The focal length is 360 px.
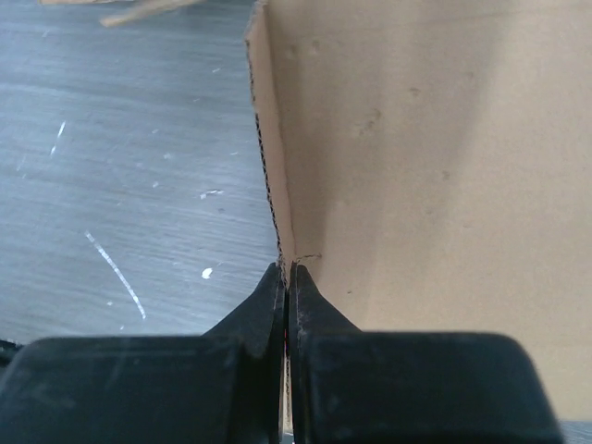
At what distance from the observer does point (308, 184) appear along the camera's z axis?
0.209 meters

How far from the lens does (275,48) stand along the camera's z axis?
186 mm

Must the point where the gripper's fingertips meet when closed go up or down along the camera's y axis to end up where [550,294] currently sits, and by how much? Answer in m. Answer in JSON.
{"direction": "down", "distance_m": 0.023}

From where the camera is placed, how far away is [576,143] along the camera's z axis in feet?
0.611

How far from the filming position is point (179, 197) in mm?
244

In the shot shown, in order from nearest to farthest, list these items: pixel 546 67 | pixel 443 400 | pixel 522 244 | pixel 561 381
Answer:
pixel 443 400 → pixel 546 67 → pixel 522 244 → pixel 561 381

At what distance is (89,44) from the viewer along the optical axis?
0.220m

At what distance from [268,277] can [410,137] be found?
119 millimetres

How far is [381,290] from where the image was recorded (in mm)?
230

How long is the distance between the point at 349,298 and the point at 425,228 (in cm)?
6.4

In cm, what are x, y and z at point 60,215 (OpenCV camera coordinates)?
(-17.1, -0.8, 26.8)

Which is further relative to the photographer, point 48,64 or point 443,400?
point 48,64

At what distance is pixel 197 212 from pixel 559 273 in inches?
8.91

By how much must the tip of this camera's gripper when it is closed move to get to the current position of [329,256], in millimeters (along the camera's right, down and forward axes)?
(26, 1, 75)

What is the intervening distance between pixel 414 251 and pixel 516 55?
0.370ft

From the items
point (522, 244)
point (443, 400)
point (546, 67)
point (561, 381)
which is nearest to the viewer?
point (443, 400)

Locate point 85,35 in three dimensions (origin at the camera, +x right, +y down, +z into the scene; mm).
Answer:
(-125, -116, 218)

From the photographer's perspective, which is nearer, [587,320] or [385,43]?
[385,43]

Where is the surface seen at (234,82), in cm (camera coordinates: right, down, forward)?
(-3.3, -8.4, 21.2)

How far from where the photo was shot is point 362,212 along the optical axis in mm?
212

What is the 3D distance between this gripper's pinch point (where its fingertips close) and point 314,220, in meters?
0.072

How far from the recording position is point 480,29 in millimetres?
173

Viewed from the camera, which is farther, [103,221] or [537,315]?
[103,221]

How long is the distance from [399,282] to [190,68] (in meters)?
0.181

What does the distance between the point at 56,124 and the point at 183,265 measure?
12.7 centimetres

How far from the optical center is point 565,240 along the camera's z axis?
0.204 m

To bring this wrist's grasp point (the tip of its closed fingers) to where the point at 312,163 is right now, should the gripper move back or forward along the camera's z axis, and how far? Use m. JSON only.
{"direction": "forward", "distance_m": 0.055}
